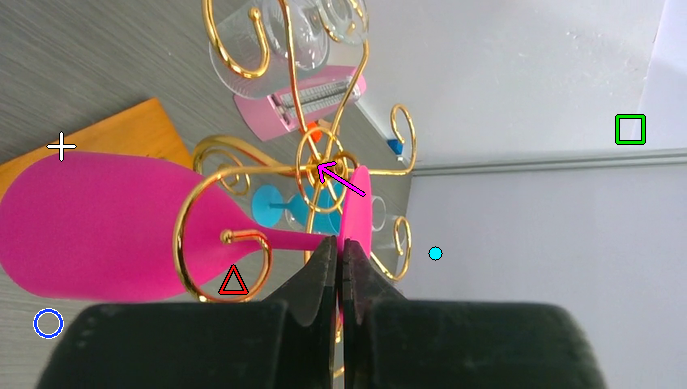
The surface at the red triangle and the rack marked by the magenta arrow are 403 mm apart.
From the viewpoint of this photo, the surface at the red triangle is 558 mm away.
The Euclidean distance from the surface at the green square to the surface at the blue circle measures 1096 mm.
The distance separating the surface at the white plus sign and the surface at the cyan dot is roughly 931 mm.
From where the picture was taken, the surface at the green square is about 794 mm away.
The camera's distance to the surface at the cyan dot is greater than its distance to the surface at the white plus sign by 703 mm.
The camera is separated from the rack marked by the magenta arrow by 222 mm.
